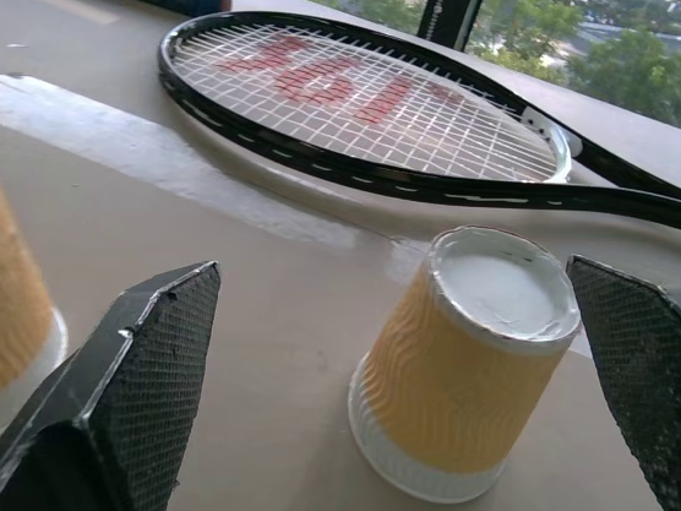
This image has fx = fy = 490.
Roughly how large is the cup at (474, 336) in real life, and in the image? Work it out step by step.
Physical span ~ 8.0 cm
Endpoints: (393, 484), (527, 241)
Span in the image = sqrt((527 - 393)**2 + (484 - 241)**2) = 277 px
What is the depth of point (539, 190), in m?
0.25
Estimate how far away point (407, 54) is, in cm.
39.5
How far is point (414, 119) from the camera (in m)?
0.32
